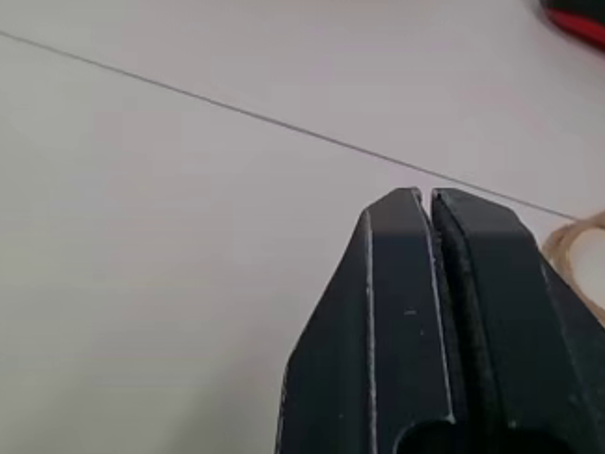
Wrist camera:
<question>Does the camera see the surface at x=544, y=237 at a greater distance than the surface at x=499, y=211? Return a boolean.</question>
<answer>true</answer>
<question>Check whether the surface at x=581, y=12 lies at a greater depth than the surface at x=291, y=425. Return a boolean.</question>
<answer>true</answer>
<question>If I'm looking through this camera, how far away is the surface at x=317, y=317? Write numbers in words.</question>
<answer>seven centimetres</answer>
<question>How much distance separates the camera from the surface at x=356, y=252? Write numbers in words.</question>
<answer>eight centimetres</answer>
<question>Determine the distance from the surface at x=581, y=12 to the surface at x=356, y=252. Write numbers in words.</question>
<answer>forty-seven centimetres</answer>
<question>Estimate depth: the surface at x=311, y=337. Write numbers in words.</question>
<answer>seven centimetres</answer>
